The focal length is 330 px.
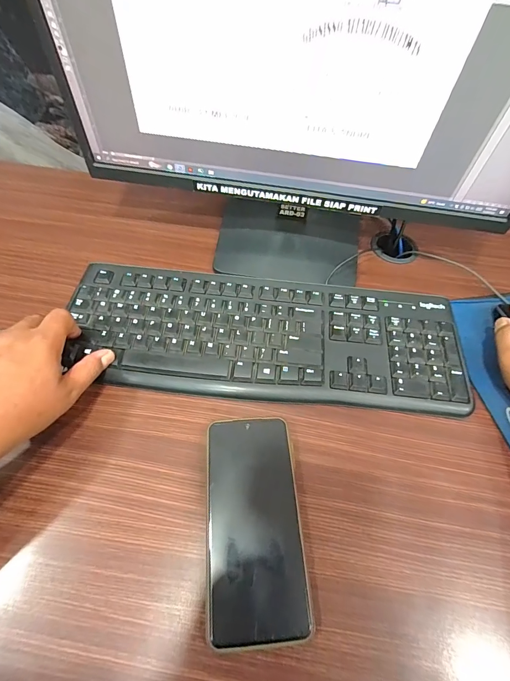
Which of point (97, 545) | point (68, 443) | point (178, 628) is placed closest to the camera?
point (178, 628)

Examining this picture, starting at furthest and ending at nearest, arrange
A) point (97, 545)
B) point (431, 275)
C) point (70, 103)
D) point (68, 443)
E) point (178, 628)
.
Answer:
point (431, 275) → point (70, 103) → point (68, 443) → point (97, 545) → point (178, 628)

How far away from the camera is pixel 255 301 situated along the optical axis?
38.6 centimetres

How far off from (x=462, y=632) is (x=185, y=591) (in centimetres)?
21.3

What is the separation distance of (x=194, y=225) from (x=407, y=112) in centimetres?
30.2

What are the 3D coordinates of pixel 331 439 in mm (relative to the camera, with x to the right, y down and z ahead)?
(75, 98, 329)

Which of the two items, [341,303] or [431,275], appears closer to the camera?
[341,303]

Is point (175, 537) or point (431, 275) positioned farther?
point (431, 275)

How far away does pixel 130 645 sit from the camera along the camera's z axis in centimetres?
23.9

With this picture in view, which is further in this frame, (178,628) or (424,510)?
(424,510)

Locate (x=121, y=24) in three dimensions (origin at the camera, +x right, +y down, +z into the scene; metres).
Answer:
(-0.115, -0.273, 0.288)

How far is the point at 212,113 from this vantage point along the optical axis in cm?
33.6

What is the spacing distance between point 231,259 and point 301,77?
203 mm

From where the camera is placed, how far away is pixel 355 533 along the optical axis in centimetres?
28.4

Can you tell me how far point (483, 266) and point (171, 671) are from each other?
0.551 metres

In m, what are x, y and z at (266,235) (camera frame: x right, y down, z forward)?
(0.016, -0.144, 0.456)

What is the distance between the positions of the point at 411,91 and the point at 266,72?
5.15 inches

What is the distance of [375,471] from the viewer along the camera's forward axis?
31.2 centimetres

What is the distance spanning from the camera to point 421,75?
28.5 centimetres

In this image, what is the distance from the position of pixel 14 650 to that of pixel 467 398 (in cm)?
42.9

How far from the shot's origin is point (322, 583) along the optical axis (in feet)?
0.868

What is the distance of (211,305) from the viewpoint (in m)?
0.382

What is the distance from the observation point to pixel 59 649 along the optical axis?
0.238 m
